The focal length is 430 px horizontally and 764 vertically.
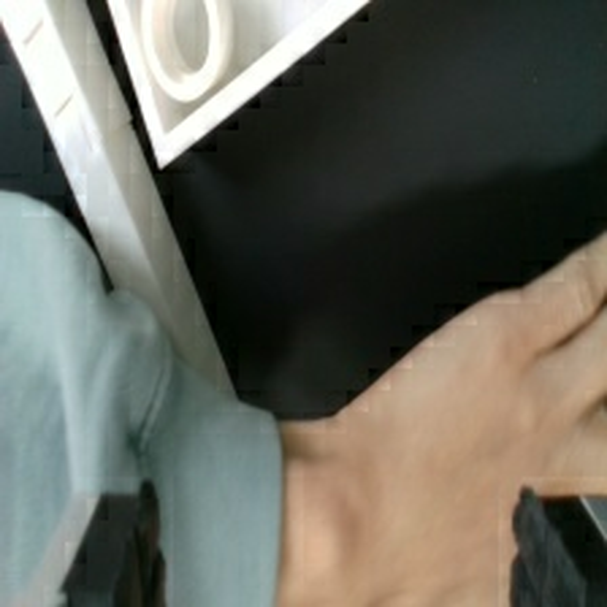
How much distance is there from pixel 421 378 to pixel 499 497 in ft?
0.143

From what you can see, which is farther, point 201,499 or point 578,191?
point 578,191

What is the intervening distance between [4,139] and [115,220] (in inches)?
3.05

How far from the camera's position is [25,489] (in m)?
0.158

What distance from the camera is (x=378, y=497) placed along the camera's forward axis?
0.561 feet

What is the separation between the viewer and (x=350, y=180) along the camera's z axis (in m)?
0.216

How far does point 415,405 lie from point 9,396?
157mm

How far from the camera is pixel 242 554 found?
0.525 feet

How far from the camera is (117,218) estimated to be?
0.201 m

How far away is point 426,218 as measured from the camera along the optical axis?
0.715ft

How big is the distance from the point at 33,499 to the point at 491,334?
17.8cm

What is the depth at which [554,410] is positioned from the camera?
17.2cm

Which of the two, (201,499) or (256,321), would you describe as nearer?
(201,499)

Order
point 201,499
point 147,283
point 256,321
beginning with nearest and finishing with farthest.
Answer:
point 201,499 < point 147,283 < point 256,321

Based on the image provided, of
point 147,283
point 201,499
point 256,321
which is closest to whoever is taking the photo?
point 201,499

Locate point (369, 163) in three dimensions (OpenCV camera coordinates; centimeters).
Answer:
(3.1, -3.8, 21.4)

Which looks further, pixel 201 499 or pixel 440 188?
pixel 440 188

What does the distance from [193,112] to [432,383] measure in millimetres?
126

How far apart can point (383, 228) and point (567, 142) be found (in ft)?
0.293

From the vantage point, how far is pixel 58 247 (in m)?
0.173

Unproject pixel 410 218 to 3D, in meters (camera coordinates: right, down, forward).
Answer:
(0.052, -0.023, 0.218)

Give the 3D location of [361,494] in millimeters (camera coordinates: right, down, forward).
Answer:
(21, 44, 170)

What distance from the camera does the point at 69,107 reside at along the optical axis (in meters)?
0.192
